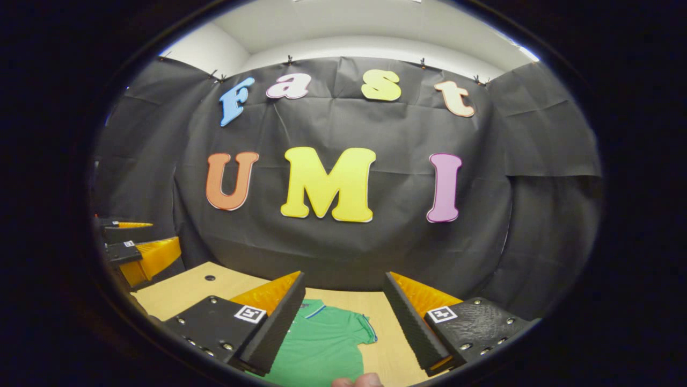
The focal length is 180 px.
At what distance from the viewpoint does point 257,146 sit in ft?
2.03

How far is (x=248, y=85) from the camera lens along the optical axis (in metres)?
0.64

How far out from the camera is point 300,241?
60.0 cm

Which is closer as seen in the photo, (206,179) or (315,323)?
(315,323)

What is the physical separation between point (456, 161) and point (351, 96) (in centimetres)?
54.3

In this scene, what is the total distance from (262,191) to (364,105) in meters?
0.58

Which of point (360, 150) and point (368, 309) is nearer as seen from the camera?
point (368, 309)

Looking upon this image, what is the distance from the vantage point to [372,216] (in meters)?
0.59

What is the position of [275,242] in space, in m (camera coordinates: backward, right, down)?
(-0.607, -0.267, 0.197)

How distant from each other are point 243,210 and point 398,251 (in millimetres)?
638

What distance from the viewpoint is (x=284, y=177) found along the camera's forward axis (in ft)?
2.04

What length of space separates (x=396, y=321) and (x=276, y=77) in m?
1.29

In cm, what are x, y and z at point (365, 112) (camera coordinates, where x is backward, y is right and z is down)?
(-61.8, 8.6, -39.6)

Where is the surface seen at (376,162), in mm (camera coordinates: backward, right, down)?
(-602, 117, -148)

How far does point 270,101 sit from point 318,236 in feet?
2.33

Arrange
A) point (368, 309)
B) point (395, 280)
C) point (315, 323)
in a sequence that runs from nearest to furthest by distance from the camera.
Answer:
point (395, 280) < point (315, 323) < point (368, 309)

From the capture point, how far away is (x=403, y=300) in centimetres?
8.9

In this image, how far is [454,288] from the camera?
0.54 m

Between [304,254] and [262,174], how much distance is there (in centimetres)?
38.6

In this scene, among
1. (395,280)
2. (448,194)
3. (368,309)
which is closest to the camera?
(395,280)

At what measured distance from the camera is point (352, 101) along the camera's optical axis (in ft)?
2.04

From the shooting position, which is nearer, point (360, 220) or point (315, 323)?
point (315, 323)

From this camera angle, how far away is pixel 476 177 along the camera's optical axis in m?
0.54
